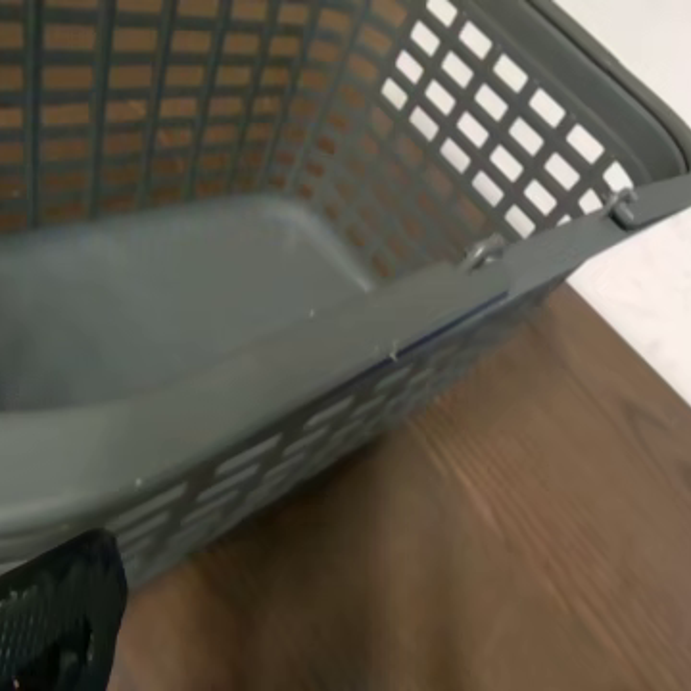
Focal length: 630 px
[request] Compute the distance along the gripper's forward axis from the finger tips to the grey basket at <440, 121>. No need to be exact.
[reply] 39 cm along the approach axis.
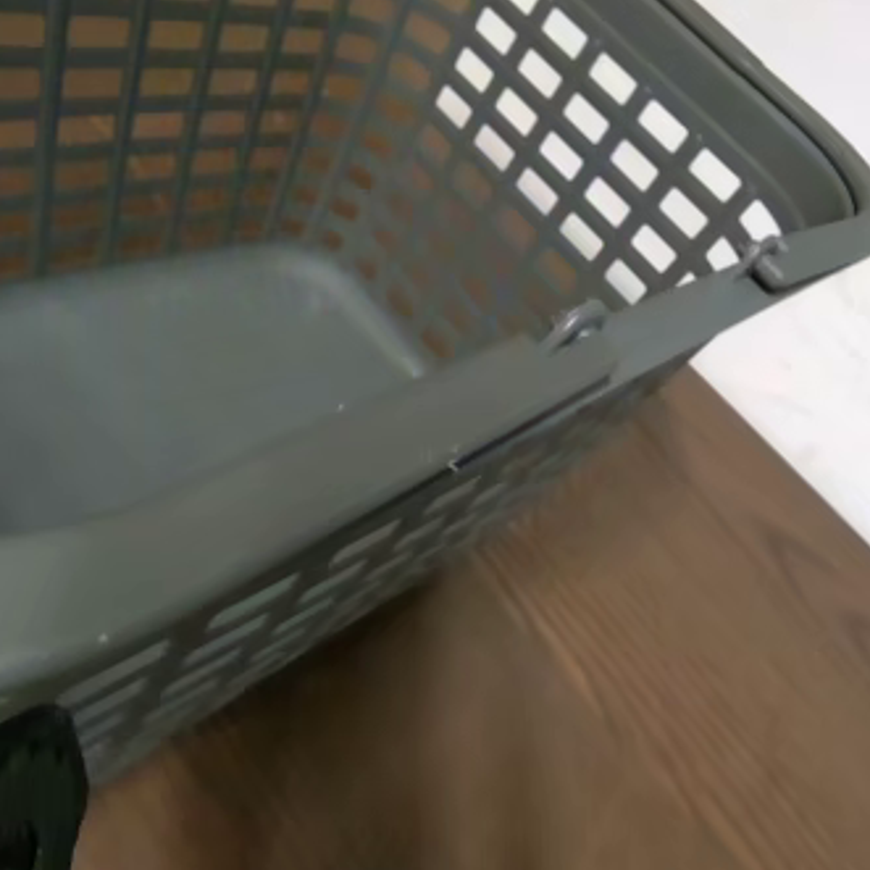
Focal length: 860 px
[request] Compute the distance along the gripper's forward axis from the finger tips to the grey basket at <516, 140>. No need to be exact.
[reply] 39 cm along the approach axis.
